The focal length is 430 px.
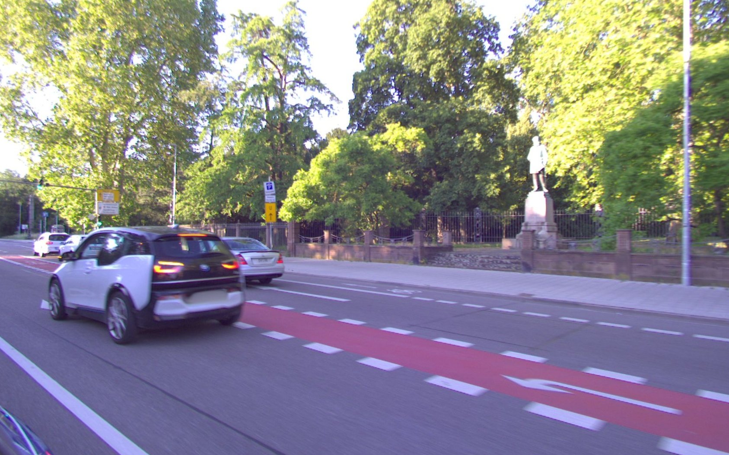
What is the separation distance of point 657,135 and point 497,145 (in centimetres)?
2100

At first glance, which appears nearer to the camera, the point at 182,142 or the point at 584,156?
the point at 584,156

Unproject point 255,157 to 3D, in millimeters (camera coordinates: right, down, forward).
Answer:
(-7022, -4368, 27741)

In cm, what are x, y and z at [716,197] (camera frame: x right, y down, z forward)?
(1116, -94, 1360)

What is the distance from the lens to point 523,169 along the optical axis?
6144cm

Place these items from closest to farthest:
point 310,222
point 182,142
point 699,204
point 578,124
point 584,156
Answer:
point 699,204 → point 310,222 → point 578,124 → point 584,156 → point 182,142

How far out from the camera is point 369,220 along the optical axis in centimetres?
2472

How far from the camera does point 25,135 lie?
34.7 metres

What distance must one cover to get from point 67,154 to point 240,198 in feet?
81.9

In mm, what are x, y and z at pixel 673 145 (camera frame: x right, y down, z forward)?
(8546, -2213, 11842)

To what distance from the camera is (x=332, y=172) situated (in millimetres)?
23535

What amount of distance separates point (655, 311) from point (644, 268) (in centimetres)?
483

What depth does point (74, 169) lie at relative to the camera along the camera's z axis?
46.4 m

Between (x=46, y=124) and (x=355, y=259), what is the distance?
34.5m

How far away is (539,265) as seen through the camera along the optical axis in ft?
48.4

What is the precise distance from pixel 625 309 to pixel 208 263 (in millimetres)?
8079

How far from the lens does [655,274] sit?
12.4 m

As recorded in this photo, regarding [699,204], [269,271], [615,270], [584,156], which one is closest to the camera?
[269,271]

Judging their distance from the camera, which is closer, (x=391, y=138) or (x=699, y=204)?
(x=699, y=204)

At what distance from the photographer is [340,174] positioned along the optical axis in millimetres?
19929

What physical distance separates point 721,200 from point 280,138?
2387 cm

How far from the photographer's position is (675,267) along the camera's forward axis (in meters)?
12.0
